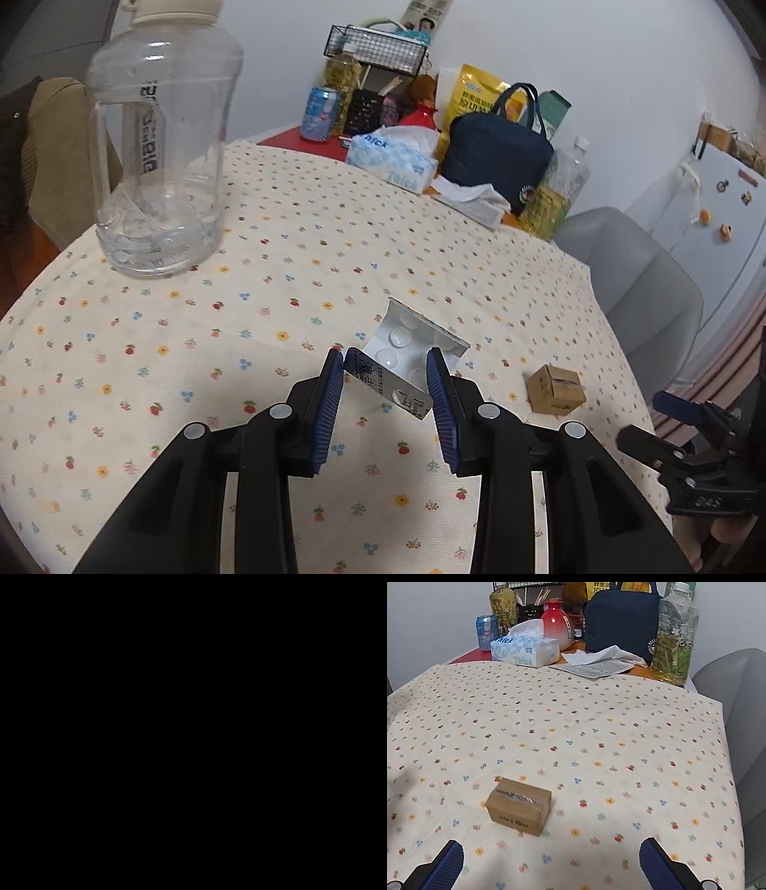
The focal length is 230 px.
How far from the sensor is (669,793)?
0.215m

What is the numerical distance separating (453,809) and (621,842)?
157mm

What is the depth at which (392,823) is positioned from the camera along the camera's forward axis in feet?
0.522

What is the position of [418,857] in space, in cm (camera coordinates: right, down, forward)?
(-13.5, 10.0, 13.8)

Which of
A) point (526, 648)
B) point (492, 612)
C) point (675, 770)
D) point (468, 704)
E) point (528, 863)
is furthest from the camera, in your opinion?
point (492, 612)

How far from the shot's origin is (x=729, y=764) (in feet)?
0.883

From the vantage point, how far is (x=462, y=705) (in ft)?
1.107

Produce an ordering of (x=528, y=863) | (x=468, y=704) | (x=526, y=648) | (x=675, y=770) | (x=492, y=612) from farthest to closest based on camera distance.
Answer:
(x=492, y=612) > (x=526, y=648) > (x=468, y=704) > (x=675, y=770) > (x=528, y=863)

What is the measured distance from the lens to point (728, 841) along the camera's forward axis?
6.70 inches

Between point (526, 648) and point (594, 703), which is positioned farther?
point (526, 648)

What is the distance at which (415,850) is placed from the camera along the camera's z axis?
0.465 feet

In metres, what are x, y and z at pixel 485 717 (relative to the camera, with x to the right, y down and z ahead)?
(-0.130, -0.030, 0.308)

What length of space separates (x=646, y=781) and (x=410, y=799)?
0.832 ft

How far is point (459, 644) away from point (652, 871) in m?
1.218

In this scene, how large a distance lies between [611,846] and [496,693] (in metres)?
0.311

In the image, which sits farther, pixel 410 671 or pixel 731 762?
pixel 410 671

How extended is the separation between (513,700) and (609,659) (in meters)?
0.272

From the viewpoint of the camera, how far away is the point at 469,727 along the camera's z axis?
0.945ft

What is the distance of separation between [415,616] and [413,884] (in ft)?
4.670

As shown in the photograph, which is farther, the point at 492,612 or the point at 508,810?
the point at 492,612

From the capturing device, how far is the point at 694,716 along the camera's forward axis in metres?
0.353

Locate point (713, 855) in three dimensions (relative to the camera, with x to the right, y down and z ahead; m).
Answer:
(0.131, 0.101, 0.159)

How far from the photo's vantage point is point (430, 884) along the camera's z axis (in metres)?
0.059
